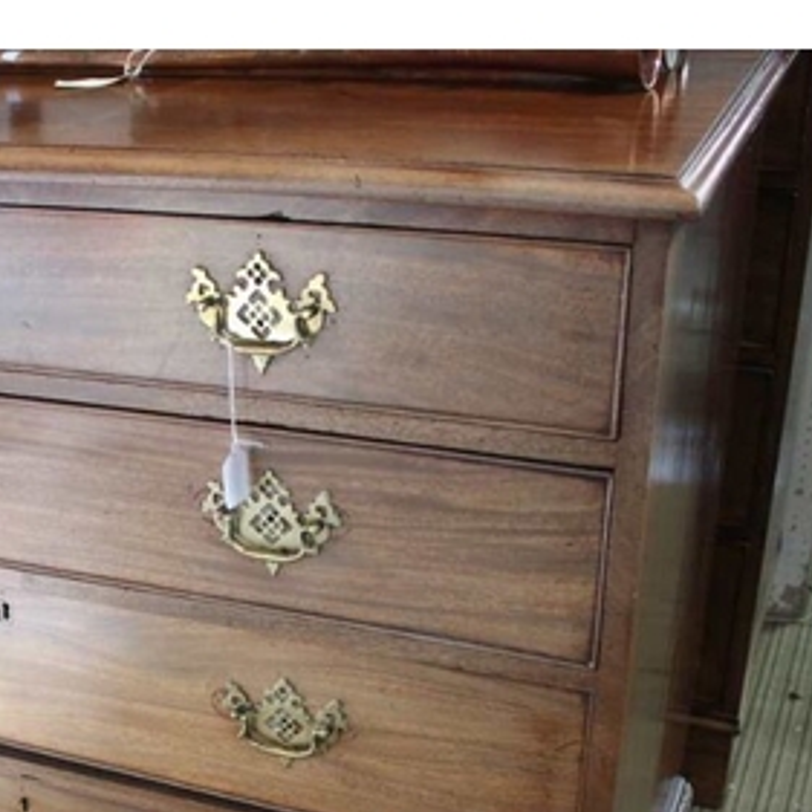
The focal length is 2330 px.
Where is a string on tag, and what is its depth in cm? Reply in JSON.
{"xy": [238, 446], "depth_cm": 181.2}
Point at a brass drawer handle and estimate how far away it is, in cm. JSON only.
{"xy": [261, 310], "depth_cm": 175.1}
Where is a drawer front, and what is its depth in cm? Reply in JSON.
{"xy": [114, 501], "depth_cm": 191.5}
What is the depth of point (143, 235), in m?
1.771
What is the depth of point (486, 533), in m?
1.769
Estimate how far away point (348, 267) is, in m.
1.712
